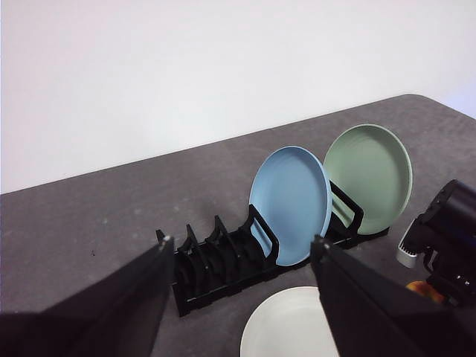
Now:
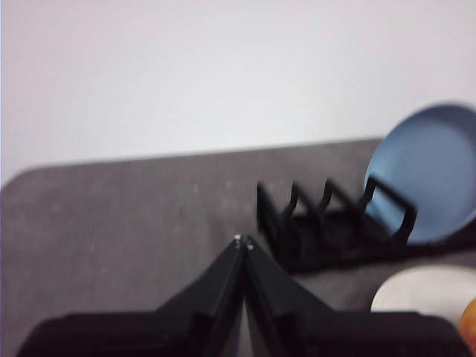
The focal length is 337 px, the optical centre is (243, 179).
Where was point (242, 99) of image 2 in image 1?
[140, 113]
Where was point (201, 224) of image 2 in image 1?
[113, 264]
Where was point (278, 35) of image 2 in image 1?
[165, 51]
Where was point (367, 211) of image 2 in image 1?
[252, 231]
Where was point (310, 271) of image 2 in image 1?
[204, 301]
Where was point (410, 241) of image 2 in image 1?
[277, 262]
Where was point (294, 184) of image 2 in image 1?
[187, 226]
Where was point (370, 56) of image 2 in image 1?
[257, 60]
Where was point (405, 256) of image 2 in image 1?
[276, 273]
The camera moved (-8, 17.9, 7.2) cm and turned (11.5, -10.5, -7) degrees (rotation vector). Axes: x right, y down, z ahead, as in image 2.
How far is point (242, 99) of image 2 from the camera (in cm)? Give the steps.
In image 1: (140, 113)
Lens distortion: small
Without the rotation = (140, 113) rotated by (-11.5, 10.5, 7) degrees = (210, 175)
Parallax in y = 175 − 99 = 76 px
Pixels from centre = 175 − 179 = -4 px
Depth = (focal length × move down − pixels from centre × move ahead) / parallax = (337 × 17.9 − (-4) × 7.2) / 76 = (6032.3 − (-28.8)) / 76 = 6061.1 / 76 = 79.8 cm
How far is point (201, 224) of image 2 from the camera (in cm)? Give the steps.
In image 1: (113, 264)
Lens distortion: small
Without the rotation = (113, 264) rotated by (-11.5, 10.5, 7) degrees = (160, 320)
Parallax in y = 320 − 224 = 96 px
Pixels from centre = 320 − 179 = 141 px
Depth = (focal length × move down − pixels from centre × move ahead) / parallax = (337 × 17.9 − 141 × 7.2) / 96 = (6032.3 − 1015.2) / 96 = 5017.1 / 96 = 52.3 cm
